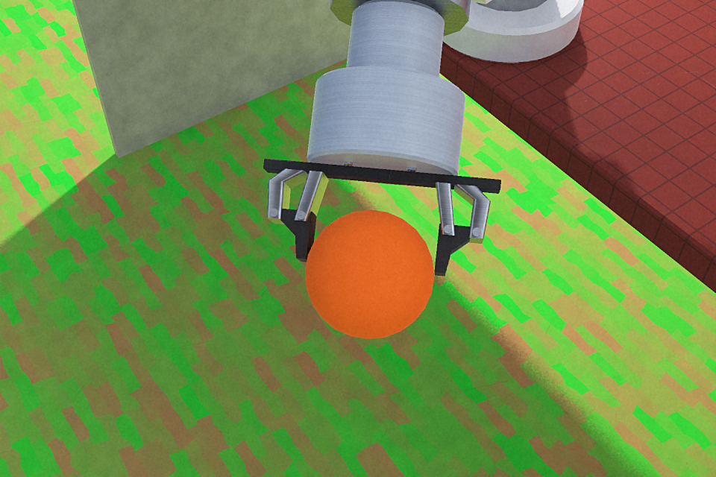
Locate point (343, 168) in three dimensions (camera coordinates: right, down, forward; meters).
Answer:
(-0.008, -0.038, 0.481)

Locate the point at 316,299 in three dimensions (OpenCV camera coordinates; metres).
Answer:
(-0.021, 0.032, 0.457)

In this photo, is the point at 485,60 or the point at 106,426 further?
the point at 106,426

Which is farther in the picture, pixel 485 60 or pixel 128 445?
pixel 128 445

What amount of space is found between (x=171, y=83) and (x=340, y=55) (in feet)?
1.549

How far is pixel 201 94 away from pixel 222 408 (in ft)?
2.619

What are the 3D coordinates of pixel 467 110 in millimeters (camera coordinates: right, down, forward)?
(263, -307, 2124)

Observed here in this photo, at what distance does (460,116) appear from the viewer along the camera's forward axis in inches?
18.62

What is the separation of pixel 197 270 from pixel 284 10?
25.86 inches

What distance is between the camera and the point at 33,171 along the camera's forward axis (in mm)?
1987

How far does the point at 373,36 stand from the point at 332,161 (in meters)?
0.070

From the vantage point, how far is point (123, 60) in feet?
6.098

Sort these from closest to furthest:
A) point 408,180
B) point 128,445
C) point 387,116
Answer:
point 387,116
point 408,180
point 128,445

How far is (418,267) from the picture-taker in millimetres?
450

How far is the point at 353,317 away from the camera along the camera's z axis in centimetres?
44.8

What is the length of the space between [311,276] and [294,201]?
4.834 feet

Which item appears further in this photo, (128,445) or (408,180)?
(128,445)

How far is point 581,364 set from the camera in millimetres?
1641

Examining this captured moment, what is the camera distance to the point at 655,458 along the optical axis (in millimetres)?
1513

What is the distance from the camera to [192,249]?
72.13 inches

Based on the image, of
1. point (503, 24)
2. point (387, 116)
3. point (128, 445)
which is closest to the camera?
point (387, 116)

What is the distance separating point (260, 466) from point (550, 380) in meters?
0.546

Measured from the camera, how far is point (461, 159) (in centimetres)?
201.1
